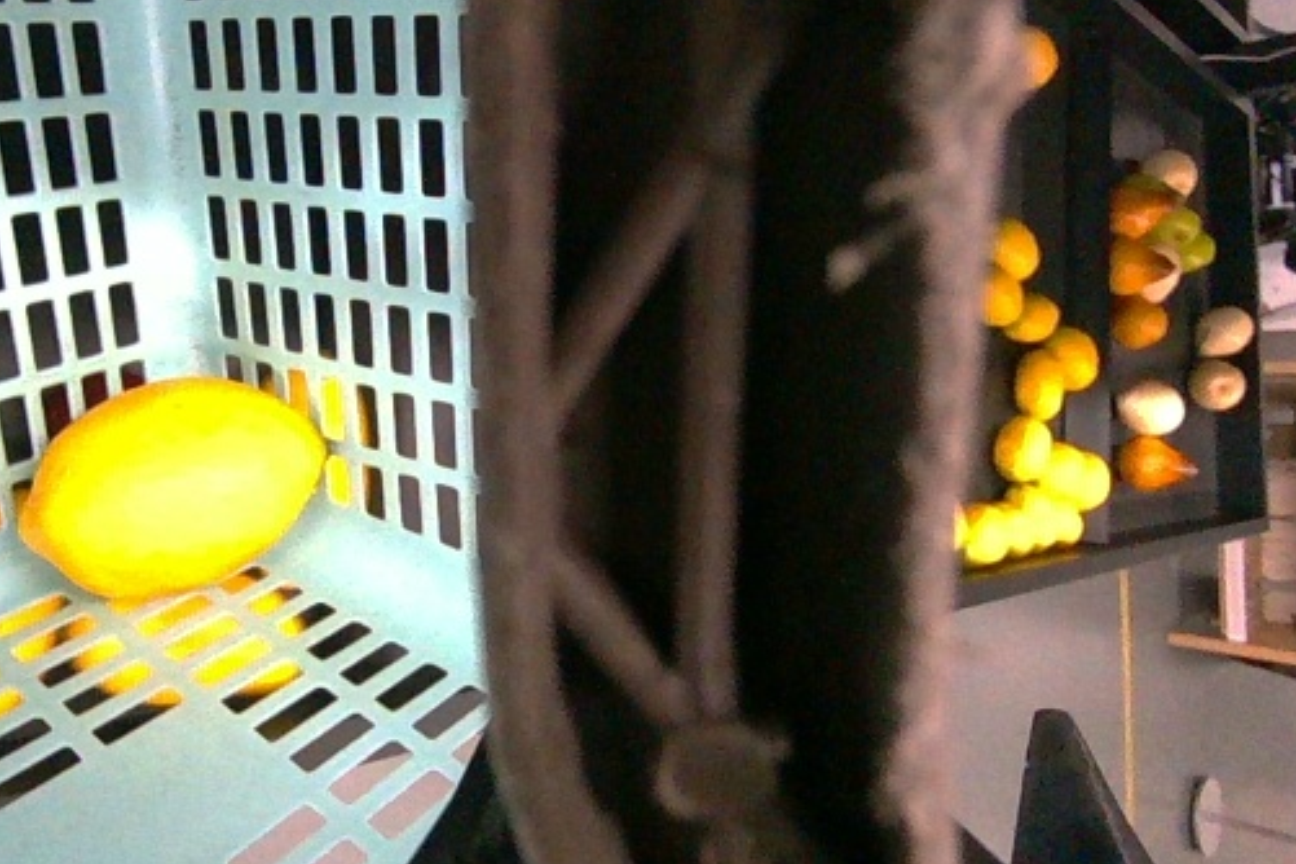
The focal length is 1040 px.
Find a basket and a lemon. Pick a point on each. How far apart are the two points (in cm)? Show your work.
Basket: at (86, 11), depth ≈ 30.2 cm
Lemon: at (184, 477), depth ≈ 29.9 cm
Difference in the image plane ≈ 14.0 cm
Depth difference = 30.2 - 29.9 = 0.3 cm
Total distance = √(difference in the image plane² + depth difference²) = √(14.0² + 0.3²) = 14.0 cm
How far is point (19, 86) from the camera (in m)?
0.29
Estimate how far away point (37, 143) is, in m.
0.30
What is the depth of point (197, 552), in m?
0.30
